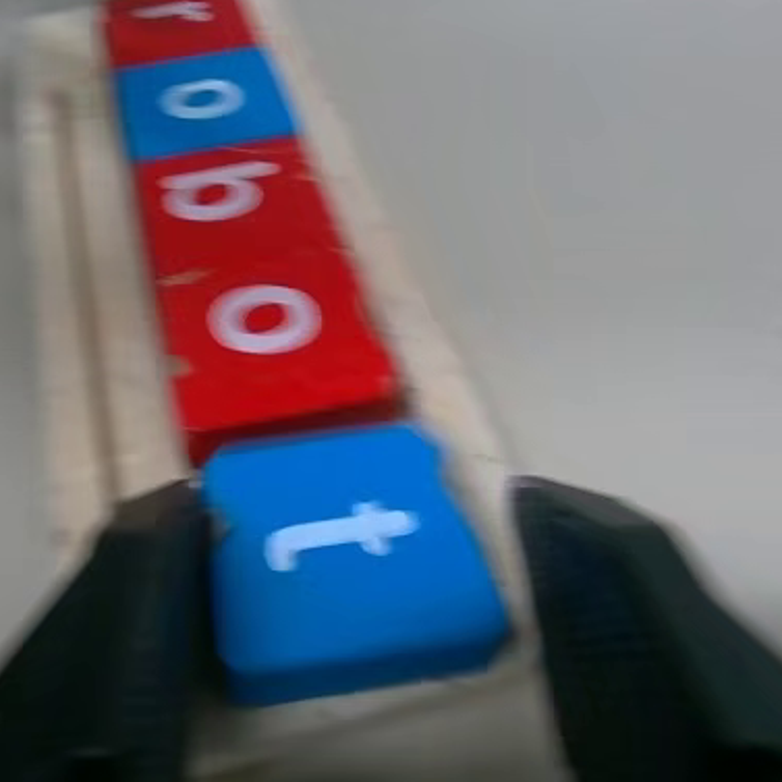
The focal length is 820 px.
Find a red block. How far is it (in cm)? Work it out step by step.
Location: (156, 25)
Opposite edges: (107, 33), (242, 11)
Size in pixels = sqrt((242 - 107)^2 + (33 - 11)^2) = 137 px
True size: about 2.8 cm
Distance = focal length * true size / size in pixels = 820 * 2.8 / 137 = 16.8 cm
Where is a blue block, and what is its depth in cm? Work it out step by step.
Location: (355, 585)
Opposite edges: (215, 582), (473, 539)
Size in pixels = sqrt((473 - 215)^2 + (582 - 539)^2) = 262 px
True size: about 3.1 cm
Distance = focal length * true size / size in pixels = 820 * 3.1 / 262 = 9.7 cm
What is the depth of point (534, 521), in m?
0.095
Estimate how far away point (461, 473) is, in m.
0.108
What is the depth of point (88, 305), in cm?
13.2
